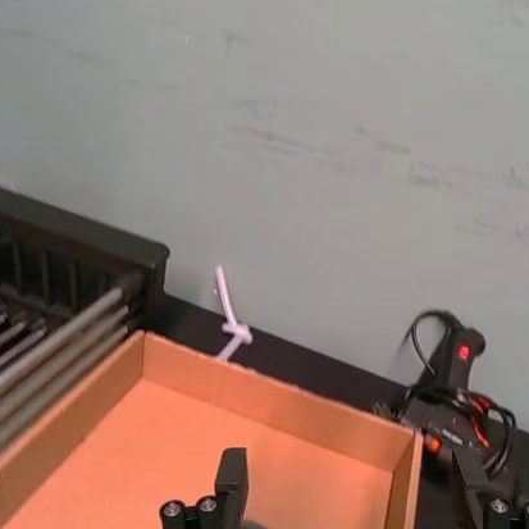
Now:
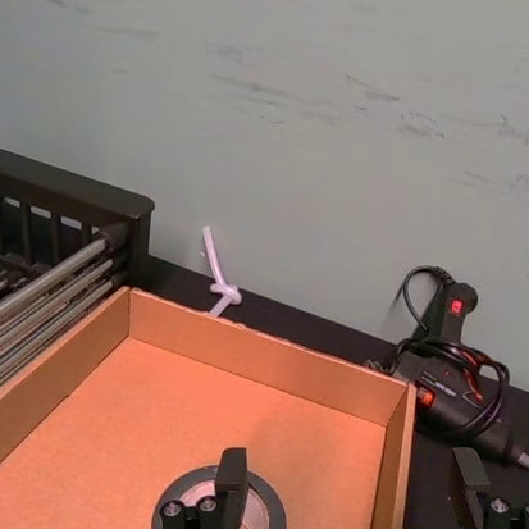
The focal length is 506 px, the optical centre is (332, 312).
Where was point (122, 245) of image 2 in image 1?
[138, 292]
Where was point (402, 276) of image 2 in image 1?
[411, 317]
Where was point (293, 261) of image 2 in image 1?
[304, 302]
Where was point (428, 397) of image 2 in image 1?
[435, 444]
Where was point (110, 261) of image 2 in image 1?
[126, 308]
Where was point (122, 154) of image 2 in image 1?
[139, 196]
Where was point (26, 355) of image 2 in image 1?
[44, 405]
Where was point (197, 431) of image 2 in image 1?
[207, 476]
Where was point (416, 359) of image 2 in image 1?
[424, 406]
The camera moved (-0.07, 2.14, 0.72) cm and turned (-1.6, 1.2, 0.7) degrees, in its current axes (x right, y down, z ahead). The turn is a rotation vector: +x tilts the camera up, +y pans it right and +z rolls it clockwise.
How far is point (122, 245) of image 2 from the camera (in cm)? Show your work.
Match in image 1: (138, 292)
Lens distortion: small
Corrected for the turn = (138, 292) rotated by (1.6, -1.2, -0.7) degrees = (125, 280)
Parallax in y = 280 - 245 = 35 px
Pixels from centre = 280 - 312 = -32 px
Depth = (focal length * move down - pixels from centre * move ahead) / parallax = (506 * 2.14 - (-32) * 0.72) / 35 = (1082.84 - (-23.04)) / 35 = 1105.88 / 35 = 31.6 cm
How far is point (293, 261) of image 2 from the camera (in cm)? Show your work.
Match in image 1: (304, 302)
Lens distortion: small
Corrected for the turn = (304, 302) rotated by (1.6, -1.2, -0.7) degrees = (293, 288)
Parallax in y = 288 - 261 = 27 px
Pixels from centre = 288 - 312 = -24 px
Depth = (focal length * move down - pixels from centre * move ahead) / parallax = (506 * 2.14 - (-24) * 0.72) / 27 = (1082.84 - (-17.28)) / 27 = 1100.12 / 27 = 40.7 cm
